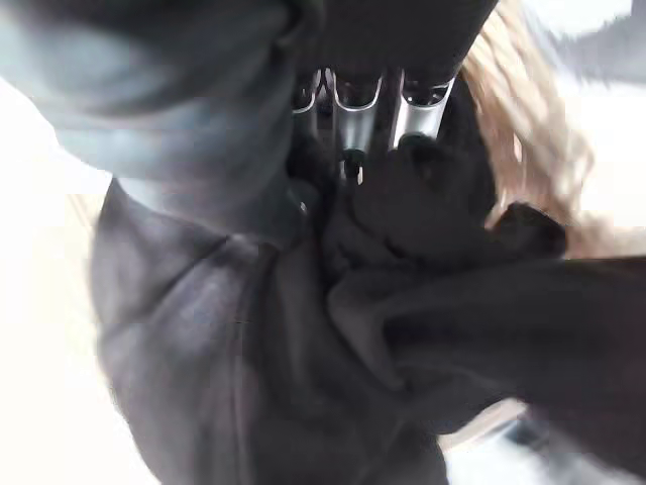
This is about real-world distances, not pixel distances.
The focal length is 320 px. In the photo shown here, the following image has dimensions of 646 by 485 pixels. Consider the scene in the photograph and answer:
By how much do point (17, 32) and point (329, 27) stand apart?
50 millimetres

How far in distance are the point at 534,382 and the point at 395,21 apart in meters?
0.084

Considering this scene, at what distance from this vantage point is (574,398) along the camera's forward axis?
0.233 ft

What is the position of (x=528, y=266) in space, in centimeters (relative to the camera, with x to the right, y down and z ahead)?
(5.6, 0.2, 8.1)

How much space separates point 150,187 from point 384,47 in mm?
60

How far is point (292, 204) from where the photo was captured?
92 mm

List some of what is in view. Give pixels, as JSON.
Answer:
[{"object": "crumpled dark folds", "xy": [333, 334]}]

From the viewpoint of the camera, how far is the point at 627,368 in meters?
0.067

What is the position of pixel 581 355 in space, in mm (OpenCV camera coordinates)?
(60, 21, 70)

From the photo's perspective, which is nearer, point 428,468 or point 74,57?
point 74,57

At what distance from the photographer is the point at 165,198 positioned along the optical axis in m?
0.077

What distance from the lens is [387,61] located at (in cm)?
7.3

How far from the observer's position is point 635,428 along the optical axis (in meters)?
0.067

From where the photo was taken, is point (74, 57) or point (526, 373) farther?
point (526, 373)

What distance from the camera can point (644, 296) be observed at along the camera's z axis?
6.9 cm

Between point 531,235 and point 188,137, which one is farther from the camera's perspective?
point 531,235

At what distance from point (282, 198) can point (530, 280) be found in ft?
0.216

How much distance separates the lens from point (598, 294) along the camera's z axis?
2.85 inches
